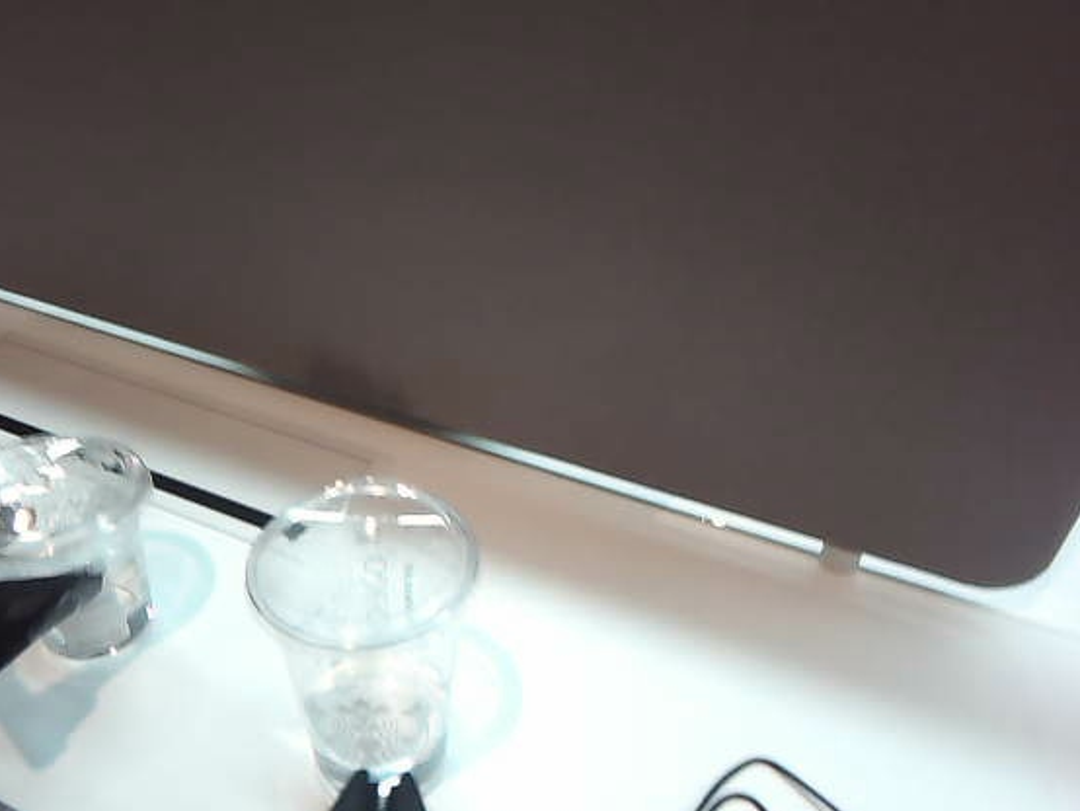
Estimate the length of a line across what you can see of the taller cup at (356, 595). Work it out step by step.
Physical size ~ 14.7 cm
Opposite edges: (322, 773), (379, 478)
Apparent size = sqrt((379 - 322)**2 + (773 - 478)**2) = 300 px
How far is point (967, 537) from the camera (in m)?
0.499
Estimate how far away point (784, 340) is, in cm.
47.6
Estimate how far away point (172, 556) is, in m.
0.571
